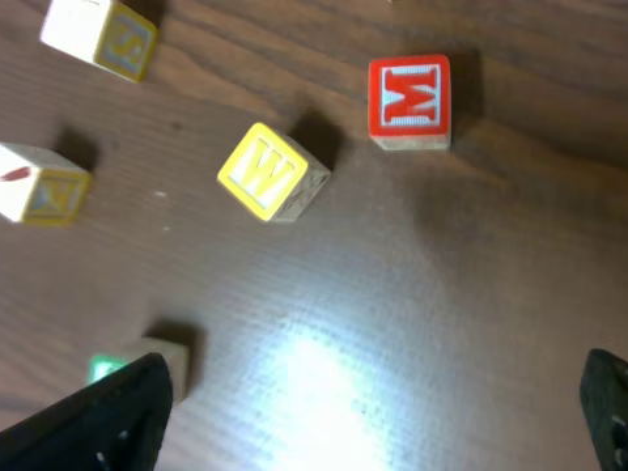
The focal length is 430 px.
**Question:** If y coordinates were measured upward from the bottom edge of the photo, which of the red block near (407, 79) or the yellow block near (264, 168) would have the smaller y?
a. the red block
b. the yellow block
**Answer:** b

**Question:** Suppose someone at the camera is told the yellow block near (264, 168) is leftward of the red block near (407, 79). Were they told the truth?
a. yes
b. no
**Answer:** a

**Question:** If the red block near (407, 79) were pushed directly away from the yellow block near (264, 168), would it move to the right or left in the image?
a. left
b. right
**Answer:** b

